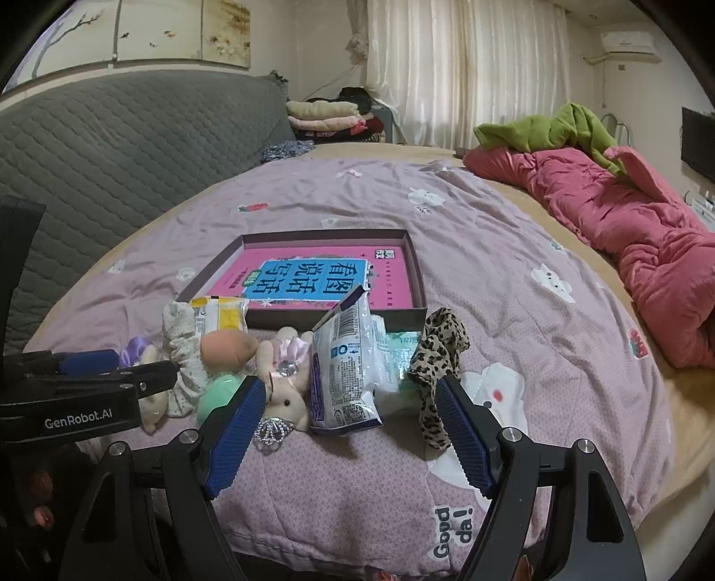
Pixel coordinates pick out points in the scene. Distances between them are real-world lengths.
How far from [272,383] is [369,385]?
0.292ft

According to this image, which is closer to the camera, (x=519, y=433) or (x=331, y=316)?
(x=519, y=433)

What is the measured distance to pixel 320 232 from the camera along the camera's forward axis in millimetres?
466

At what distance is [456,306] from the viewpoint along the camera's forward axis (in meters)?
0.322

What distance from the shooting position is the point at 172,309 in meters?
0.237

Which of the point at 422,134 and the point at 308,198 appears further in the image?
the point at 422,134

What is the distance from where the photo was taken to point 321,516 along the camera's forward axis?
156 mm

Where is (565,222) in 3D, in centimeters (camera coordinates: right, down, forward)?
(61.7, -24.4, 59.5)

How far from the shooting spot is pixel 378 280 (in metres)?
0.372

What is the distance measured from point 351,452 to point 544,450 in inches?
6.31

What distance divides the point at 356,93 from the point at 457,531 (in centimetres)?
303.7

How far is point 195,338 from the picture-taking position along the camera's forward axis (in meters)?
0.234

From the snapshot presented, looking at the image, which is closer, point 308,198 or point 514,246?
point 514,246

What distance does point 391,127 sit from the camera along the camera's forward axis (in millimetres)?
2273

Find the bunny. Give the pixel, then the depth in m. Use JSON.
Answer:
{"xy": [286, 385], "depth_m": 0.227}

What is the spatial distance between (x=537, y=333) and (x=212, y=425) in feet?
1.125

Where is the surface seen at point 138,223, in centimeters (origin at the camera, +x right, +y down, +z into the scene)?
(-63.7, -24.6, 61.0)

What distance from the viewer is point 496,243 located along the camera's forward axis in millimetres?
454
